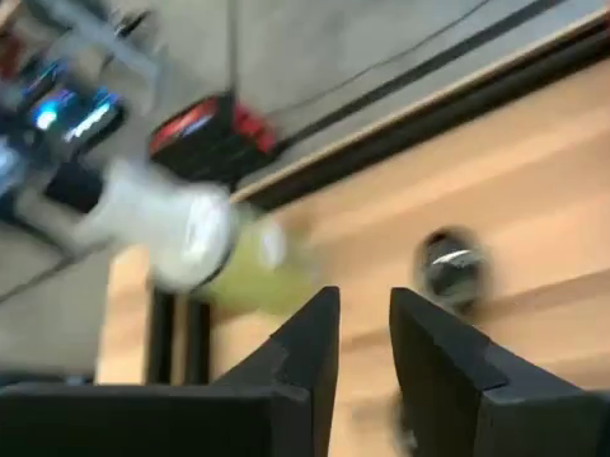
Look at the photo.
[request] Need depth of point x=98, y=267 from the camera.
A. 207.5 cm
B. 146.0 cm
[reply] A
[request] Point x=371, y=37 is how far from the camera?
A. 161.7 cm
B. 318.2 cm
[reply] A
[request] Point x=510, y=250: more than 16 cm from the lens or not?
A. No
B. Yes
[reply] B
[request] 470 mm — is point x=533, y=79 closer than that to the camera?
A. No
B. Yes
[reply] B
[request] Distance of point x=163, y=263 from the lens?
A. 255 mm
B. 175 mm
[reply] A
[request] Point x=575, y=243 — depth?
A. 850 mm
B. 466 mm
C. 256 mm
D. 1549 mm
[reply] C
